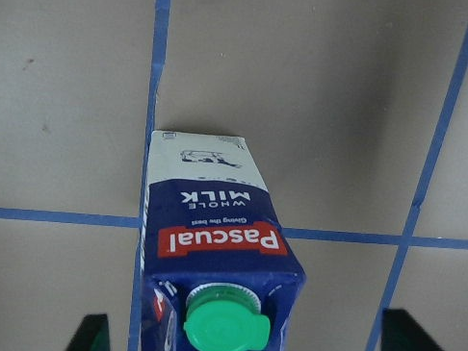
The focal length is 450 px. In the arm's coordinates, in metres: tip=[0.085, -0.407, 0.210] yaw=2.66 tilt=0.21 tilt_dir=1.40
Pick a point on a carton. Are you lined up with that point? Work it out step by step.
Carton: pixel (218, 247)
Going straight down, the gripper lands at: (231, 272)
Offset right in the picture ≈ -0.005 m
Offset up in the picture ≈ 0.004 m
Picture right, in the arm's axes = (cos(yaw), sin(yaw)) = (cos(2.66), sin(2.66)) = (-0.886, 0.463)
Picture up, in the arm's axes = (-sin(yaw), cos(yaw)) = (-0.463, -0.886)
Move = offset right · picture right + offset up · picture up = -0.005 · (-0.886, 0.463) + 0.004 · (-0.463, -0.886) = (0.003, -0.006) m
Goal = tip + move = (0.085, -0.407) + (0.003, -0.006) = (0.088, -0.413) m
Length of the move = √(0.003² + (-0.006)²) = 0.007 m
Lined up (within 0.02 m)? 0.007 < 0.02, so yes
